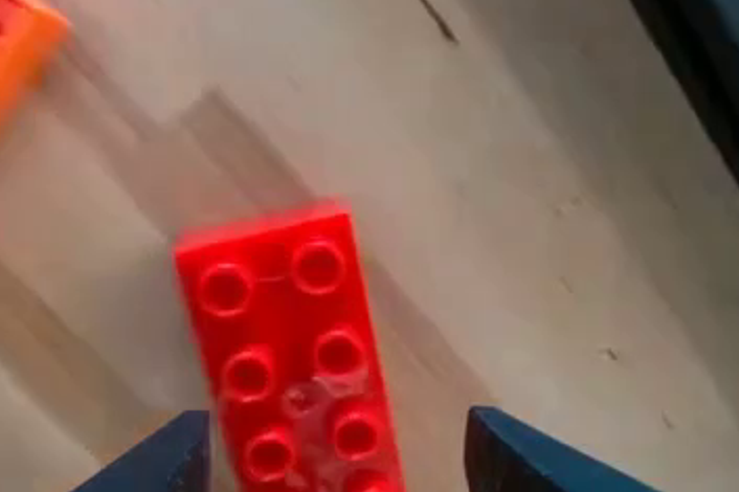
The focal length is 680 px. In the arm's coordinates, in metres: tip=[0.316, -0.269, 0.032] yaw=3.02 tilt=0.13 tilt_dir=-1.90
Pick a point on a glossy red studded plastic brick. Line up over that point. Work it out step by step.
Glossy red studded plastic brick: pixel (271, 269)
Where the gripper would land: (333, 401)
Offset right in the picture ≈ -0.011 m
Offset up in the picture ≈ 0.025 m
Picture right, in the arm's axes = (cos(yaw), sin(yaw)) = (cos(3.02), sin(3.02)) = (-0.993, 0.121)
Picture up, in the arm's axes = (-sin(yaw), cos(yaw)) = (-0.121, -0.993)
Move = offset right · picture right + offset up · picture up = -0.011 · (-0.993, 0.121) + 0.025 · (-0.121, -0.993) = (0.008, -0.026) m
New position = tip + move = (0.316, -0.269) + (0.008, -0.026) = (0.324, -0.295) m
Length of the move = √(0.008² + (-0.026)²) = 0.027 m
Lined up before moving (within 0.02 m)? 0.027 ≥ 0.02, so no
